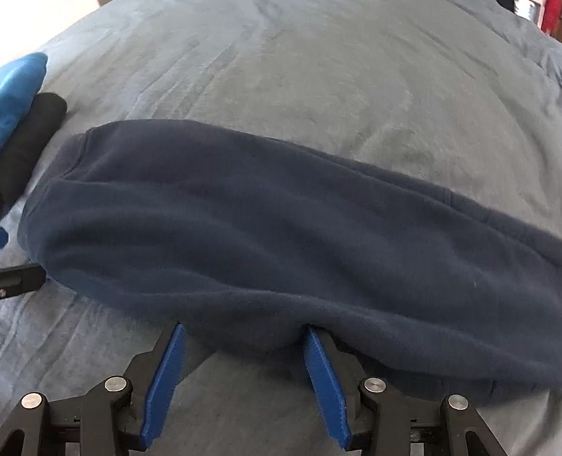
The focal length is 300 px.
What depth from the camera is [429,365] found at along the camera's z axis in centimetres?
11.5

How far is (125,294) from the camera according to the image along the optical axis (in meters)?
0.143

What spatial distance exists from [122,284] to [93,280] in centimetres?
2.2

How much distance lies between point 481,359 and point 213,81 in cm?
33.2

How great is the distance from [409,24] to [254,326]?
573 millimetres

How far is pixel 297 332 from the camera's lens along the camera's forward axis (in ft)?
0.412

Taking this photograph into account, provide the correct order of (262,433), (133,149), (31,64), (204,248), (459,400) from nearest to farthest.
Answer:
(459,400), (262,433), (204,248), (133,149), (31,64)

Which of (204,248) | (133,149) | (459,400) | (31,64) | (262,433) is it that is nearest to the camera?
(459,400)

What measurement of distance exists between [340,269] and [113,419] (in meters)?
0.127

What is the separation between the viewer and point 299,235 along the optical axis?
0.162 m

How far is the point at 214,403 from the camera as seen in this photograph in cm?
12.9

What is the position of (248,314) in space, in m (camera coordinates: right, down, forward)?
(-0.014, 0.039, 0.130)

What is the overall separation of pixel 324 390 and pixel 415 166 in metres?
0.195

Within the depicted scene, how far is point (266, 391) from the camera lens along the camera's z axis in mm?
132

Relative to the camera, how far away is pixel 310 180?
6.95 inches

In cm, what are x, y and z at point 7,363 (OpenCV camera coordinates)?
(-19.4, 9.5, 12.8)

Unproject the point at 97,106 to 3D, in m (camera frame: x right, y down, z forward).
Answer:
(-0.214, -0.152, 0.287)

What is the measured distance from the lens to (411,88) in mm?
286

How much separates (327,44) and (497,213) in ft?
0.987

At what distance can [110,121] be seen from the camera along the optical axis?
0.266 metres

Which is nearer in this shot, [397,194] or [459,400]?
[459,400]

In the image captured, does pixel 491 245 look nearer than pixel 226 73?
Yes

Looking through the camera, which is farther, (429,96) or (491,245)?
(429,96)
